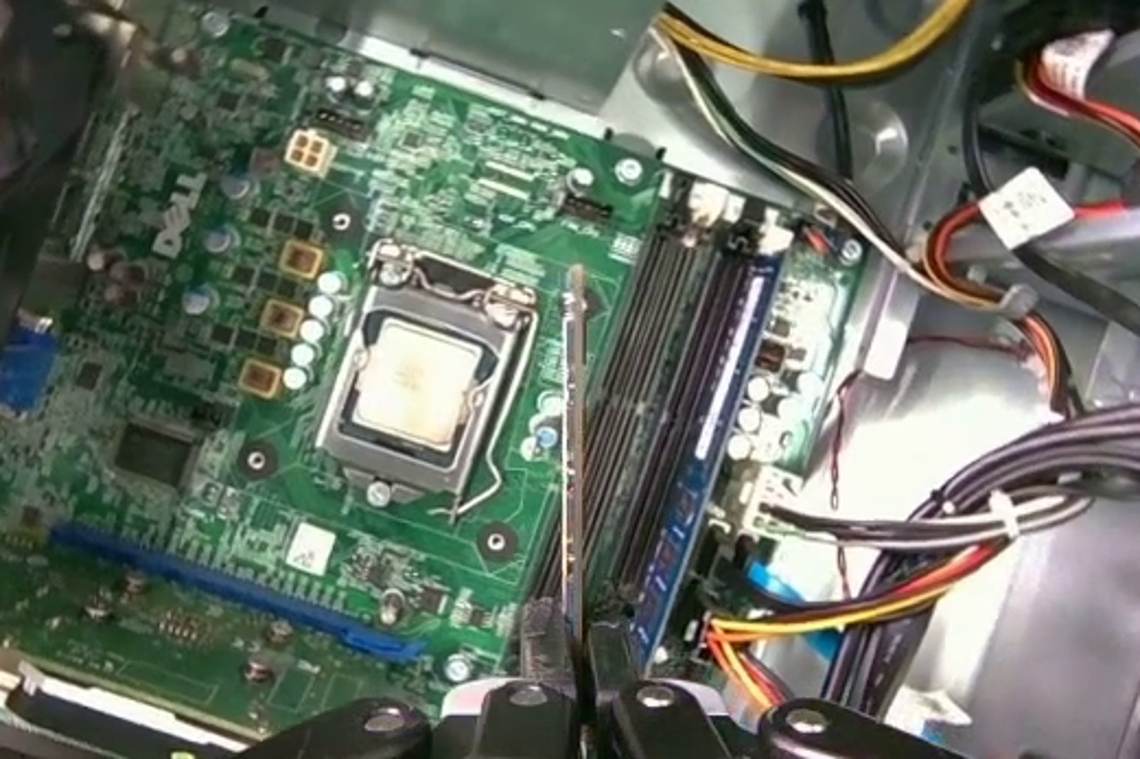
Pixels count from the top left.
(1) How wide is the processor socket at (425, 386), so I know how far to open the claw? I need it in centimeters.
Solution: Approximately 4.9cm.
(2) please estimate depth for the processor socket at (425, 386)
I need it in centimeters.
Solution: Approximately 25.5cm.
